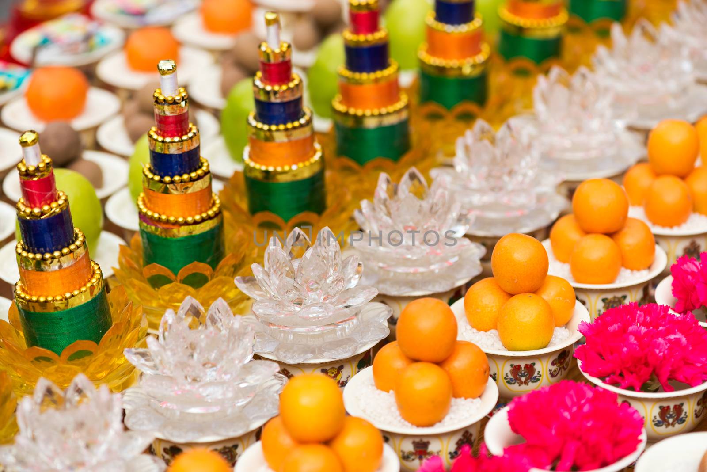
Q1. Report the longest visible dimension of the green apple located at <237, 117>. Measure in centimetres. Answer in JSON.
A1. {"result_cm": 7}

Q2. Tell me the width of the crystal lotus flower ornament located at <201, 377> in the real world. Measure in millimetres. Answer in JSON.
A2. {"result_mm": 103}

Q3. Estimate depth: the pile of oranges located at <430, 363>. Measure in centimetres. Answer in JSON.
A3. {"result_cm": 98}

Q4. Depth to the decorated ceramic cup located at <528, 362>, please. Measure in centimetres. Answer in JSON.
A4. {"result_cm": 104}

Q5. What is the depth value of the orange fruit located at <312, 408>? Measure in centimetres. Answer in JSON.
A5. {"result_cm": 92}

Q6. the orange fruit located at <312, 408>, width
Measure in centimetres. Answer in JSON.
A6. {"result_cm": 4}

